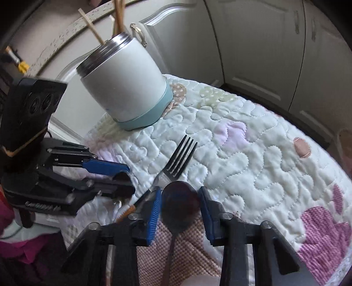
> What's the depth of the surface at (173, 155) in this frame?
Approx. 6.0 inches.
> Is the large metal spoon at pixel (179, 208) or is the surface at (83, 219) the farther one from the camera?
The surface at (83, 219).
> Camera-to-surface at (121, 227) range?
Approx. 2.6 inches.
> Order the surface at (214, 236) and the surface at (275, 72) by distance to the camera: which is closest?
The surface at (214, 236).
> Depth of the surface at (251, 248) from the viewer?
Approx. 3.4 inches.
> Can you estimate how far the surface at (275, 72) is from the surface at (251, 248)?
Approx. 28.4 inches.
